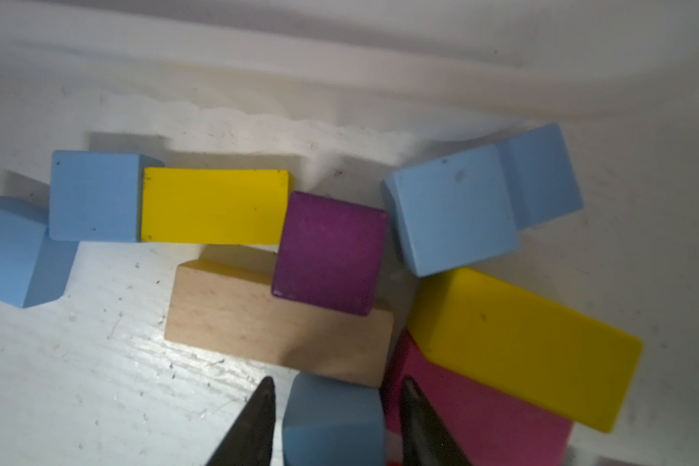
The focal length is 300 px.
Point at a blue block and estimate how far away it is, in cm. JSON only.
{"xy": [96, 182], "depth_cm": 10.0}
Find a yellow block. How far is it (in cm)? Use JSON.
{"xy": [486, 329], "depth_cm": 8.6}
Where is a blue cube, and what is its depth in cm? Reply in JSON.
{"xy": [335, 458], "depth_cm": 8.5}
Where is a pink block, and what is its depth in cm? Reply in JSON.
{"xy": [509, 436], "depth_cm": 9.8}
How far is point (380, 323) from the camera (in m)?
0.100
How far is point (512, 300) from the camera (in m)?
0.086
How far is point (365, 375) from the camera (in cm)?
10.0
